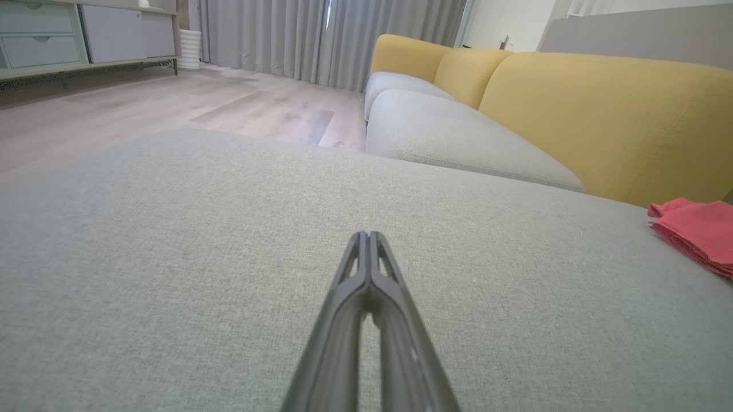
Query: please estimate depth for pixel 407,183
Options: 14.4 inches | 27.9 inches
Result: 14.4 inches
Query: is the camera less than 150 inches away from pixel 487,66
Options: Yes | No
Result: Yes
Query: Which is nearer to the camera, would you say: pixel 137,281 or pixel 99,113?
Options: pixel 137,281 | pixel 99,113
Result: pixel 137,281
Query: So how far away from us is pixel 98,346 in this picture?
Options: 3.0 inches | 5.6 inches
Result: 5.6 inches
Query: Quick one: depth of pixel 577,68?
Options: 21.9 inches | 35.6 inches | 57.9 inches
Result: 35.6 inches
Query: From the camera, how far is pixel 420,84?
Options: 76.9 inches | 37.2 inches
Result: 76.9 inches
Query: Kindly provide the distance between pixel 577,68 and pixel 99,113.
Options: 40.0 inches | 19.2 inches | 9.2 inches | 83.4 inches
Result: 83.4 inches
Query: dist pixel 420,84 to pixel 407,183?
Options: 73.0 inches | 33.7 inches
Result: 73.0 inches
